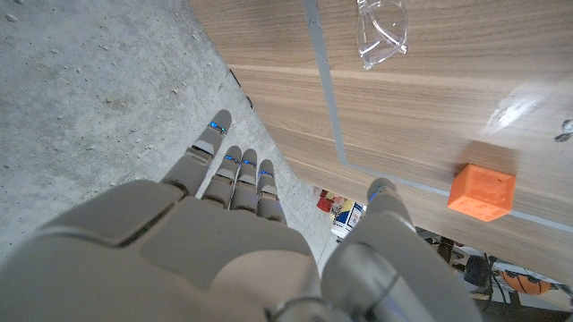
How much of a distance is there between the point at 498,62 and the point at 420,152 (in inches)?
6.67

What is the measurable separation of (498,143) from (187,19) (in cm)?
48.8

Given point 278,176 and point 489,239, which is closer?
point 489,239

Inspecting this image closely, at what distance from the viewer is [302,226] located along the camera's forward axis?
3.472 ft

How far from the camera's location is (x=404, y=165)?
394mm

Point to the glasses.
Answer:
(384,31)

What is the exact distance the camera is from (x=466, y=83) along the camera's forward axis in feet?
0.717

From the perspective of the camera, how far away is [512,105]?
0.214 metres

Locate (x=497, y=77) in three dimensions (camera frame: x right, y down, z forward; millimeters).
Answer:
(216, -82, 200)

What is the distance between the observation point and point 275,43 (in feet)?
0.992

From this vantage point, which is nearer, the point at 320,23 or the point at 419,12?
the point at 419,12

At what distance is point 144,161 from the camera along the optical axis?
0.338m

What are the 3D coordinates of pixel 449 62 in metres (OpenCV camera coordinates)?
(0.176, -0.101, 0.209)

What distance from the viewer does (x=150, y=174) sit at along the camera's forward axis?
13.90 inches

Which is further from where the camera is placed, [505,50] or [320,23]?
[320,23]

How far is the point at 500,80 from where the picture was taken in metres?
0.201

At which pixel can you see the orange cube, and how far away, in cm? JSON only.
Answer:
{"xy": [483, 191], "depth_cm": 28.9}

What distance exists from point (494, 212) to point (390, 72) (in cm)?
24.5

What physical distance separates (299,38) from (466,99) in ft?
0.709
